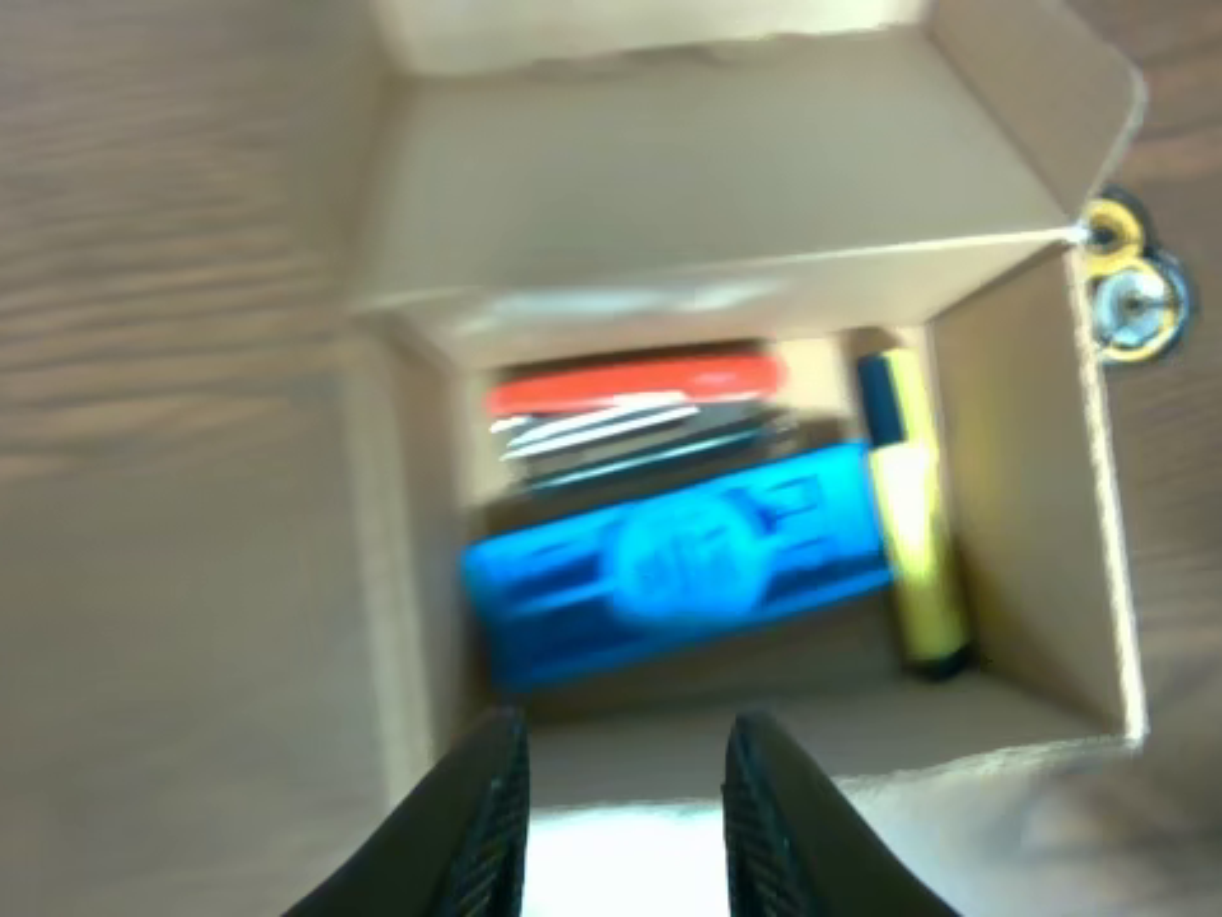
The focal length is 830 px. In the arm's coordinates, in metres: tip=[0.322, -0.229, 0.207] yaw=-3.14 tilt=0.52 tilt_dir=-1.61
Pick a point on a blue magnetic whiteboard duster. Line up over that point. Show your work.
Blue magnetic whiteboard duster: pixel (655, 574)
Spot straight below the gripper: (602, 595)
Error right in the image ≈ 0.018 m
Error up in the image ≈ 0.008 m
Image right, in the arm's axes = (cos(yaw), sin(yaw)) = (cos(-3.14), sin(-3.14)) = (-1.000, -0.002)
Image up, in the arm's axes = (-sin(yaw), cos(yaw)) = (0.002, -1.000)
Move = error right × image right + error up × image up = 0.018 × (-1.000, -0.002) + 0.008 × (0.002, -1.000) = (-0.018, -0.008) m
Target = tip + move = (0.322, -0.229) + (-0.018, -0.008) = (0.304, -0.237) m
Length of the move = √((-0.018)² + (-0.008)²) = 0.01970 m
Lined up already (within 0.02 m)? 0.01970 < 0.02, so yes
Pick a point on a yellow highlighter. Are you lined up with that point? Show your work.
Yellow highlighter: pixel (894, 390)
Spot straight below the gripper: (602, 595)
Error right in the image ≈ 0.103 m
Error up in the image ≈ 0.073 m
Image right, in the arm's axes = (cos(yaw), sin(yaw)) = (cos(-3.14), sin(-3.14)) = (-1.000, -0.002)
Image up, in the arm's axes = (-sin(yaw), cos(yaw)) = (0.002, -1.000)
Move = error right × image right + error up × image up = 0.103 × (-1.000, -0.002) + 0.073 × (0.002, -1.000) = (-0.103, -0.073) m
Target = tip + move = (0.322, -0.229) + (-0.103, -0.073) = (0.219, -0.302) m
Length of the move = √((-0.103)² + (-0.073)²) = 0.126 m
Lined up (within 0.02 m)? 0.126 ≥ 0.02, so no
